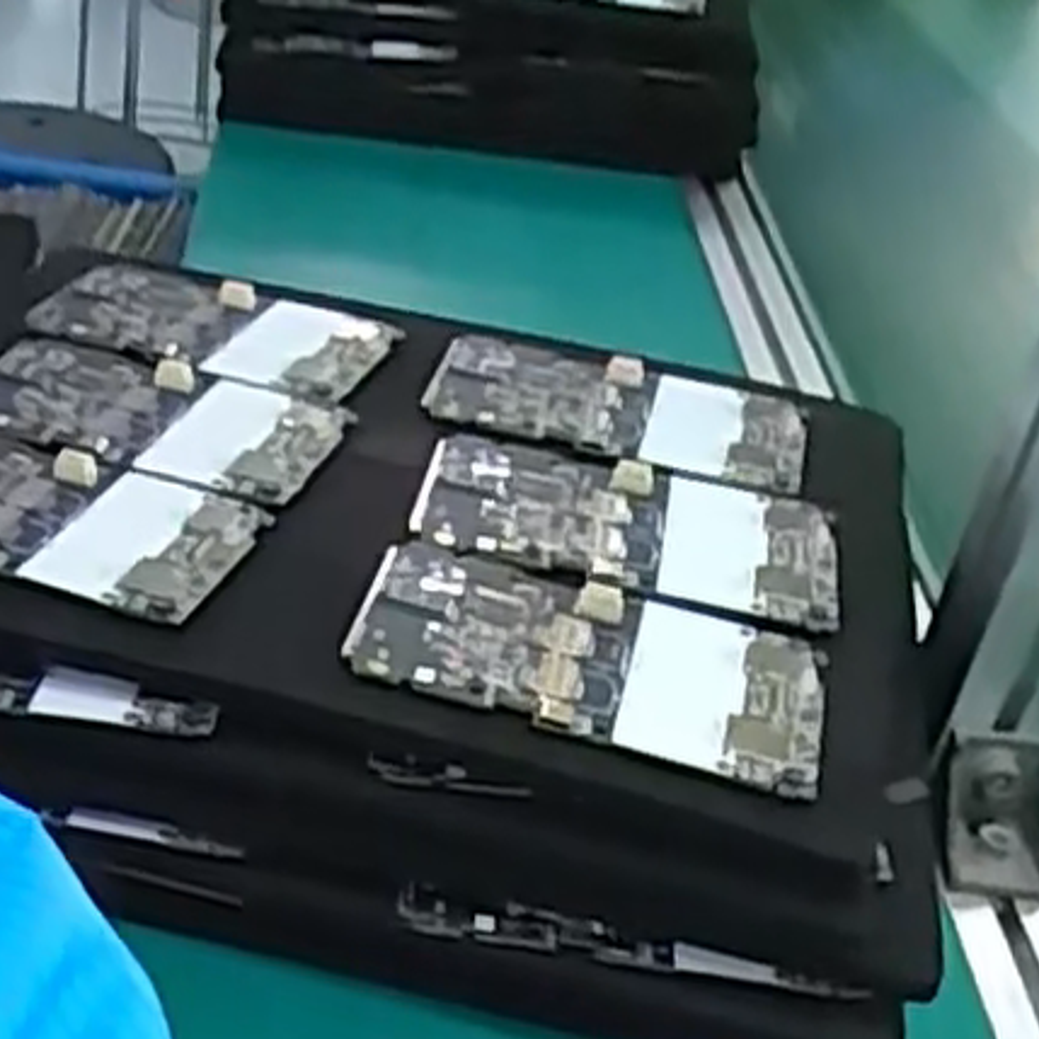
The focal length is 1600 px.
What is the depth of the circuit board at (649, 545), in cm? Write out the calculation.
Edges: (422, 483), (839, 579)
Actual size ≈ 13.6 cm
Apparent size = √((839 - 422)² + (579 - 483)²) = 428 px
Depth = focal length · actual size / apparent size = 1600 · 13.6 / 428 = 50.8 cm
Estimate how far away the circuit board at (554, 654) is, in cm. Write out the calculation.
Edges: (362, 599), (822, 730)
Actual size ≈ 13.6 cm
Apparent size = √((822 - 362)² + (730 - 599)²) = 478 px
Depth = focal length · actual size / apparent size = 1600 · 13.6 / 478 = 45.5 cm
